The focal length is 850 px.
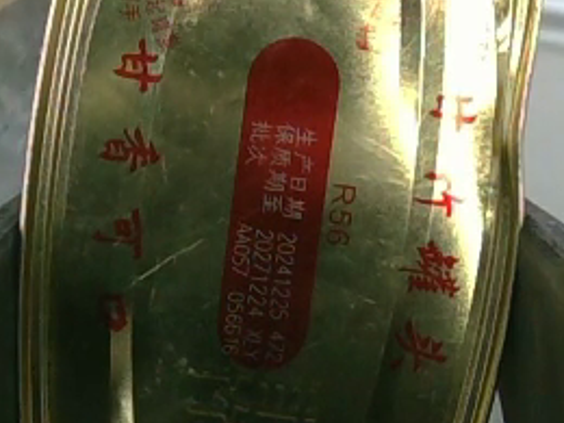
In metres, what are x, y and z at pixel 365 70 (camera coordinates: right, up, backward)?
(0.012, 0.020, -0.120)

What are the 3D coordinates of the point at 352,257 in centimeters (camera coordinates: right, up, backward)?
(1.0, -0.6, -12.4)

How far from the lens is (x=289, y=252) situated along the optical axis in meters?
0.124

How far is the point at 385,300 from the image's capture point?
0.408 feet

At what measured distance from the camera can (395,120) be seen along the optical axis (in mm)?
121

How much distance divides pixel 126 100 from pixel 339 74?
1.21 inches

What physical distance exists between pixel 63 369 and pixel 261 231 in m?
0.035

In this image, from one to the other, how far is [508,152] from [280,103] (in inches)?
1.31

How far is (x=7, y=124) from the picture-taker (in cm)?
56.4

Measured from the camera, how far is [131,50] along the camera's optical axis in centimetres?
11.9

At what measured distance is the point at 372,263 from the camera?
124 millimetres

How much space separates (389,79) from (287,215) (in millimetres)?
24

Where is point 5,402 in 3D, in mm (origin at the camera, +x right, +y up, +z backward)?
(-38, -26, -119)

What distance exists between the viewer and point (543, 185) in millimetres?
381

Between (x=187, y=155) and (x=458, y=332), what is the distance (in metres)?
0.047

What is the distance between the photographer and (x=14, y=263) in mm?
122

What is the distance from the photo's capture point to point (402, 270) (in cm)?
12.4
